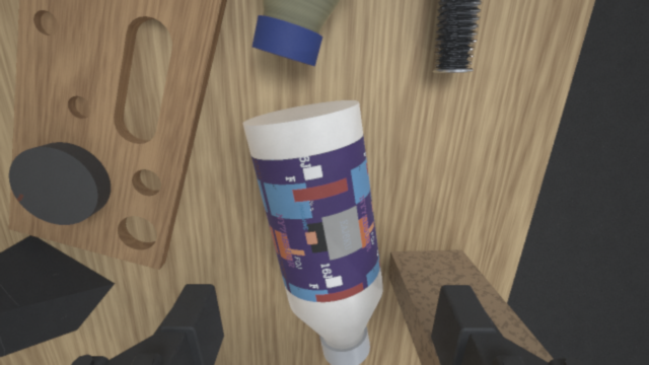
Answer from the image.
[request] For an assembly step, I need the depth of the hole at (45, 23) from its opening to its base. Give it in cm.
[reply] 0.4
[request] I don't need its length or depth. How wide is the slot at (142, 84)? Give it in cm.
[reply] 2.2
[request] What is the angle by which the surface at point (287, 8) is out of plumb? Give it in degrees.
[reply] 68
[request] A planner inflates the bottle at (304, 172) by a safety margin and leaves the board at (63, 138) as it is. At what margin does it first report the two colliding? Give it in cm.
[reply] 3.1
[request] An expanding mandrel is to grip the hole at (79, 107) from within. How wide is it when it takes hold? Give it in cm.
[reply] 1.2
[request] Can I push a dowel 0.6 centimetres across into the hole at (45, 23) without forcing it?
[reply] yes
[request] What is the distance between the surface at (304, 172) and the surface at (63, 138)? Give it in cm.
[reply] 13.9
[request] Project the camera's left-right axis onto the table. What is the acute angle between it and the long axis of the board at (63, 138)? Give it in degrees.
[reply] 70
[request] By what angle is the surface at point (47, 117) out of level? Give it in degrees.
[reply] 0
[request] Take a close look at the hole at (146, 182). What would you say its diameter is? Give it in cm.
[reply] 1.6
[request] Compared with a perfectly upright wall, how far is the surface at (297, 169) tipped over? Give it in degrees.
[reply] 81
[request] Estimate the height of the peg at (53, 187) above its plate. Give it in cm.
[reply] 1.2
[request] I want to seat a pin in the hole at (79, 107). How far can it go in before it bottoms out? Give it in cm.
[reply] 0.6
